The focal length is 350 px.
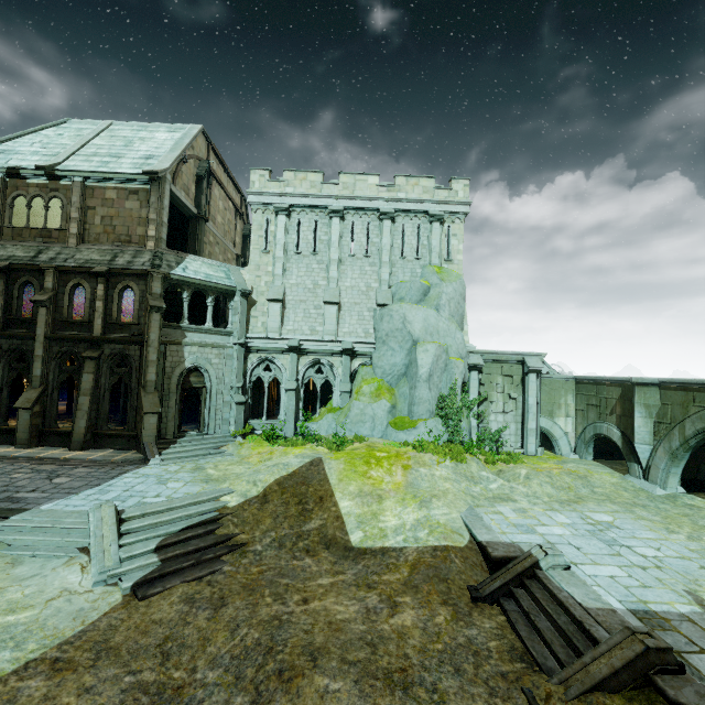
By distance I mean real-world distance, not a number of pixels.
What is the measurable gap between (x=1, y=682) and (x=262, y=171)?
23525 millimetres

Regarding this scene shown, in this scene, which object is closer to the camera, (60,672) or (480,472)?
(60,672)

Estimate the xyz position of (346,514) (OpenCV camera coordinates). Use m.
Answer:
(-0.21, 5.60, 12.16)

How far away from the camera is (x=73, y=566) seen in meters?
9.02

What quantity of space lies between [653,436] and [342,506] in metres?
14.5

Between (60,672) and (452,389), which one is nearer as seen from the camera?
(60,672)

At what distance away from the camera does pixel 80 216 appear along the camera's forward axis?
19.3 metres

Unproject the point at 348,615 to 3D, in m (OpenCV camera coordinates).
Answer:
(-0.09, 6.09, 8.17)

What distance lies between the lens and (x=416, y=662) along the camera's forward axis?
689cm

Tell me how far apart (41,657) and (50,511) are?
5.46m

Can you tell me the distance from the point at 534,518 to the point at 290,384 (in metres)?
13.8

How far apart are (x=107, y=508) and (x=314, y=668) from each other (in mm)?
7619

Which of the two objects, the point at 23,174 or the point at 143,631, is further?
the point at 23,174

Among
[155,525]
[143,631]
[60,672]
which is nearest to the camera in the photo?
[60,672]

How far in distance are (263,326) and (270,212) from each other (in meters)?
7.35

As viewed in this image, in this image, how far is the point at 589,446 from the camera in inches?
793

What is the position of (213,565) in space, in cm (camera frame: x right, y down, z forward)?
(-390, 597, 988)

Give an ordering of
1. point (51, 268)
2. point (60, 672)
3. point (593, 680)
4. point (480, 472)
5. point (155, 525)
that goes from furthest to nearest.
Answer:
point (51, 268) > point (480, 472) > point (155, 525) > point (60, 672) > point (593, 680)

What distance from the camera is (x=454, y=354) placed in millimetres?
20109

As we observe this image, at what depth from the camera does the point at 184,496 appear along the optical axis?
1251 centimetres

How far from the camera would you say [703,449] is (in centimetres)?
1495

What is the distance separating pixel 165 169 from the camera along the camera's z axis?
19.5 meters

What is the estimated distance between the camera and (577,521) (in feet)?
39.0
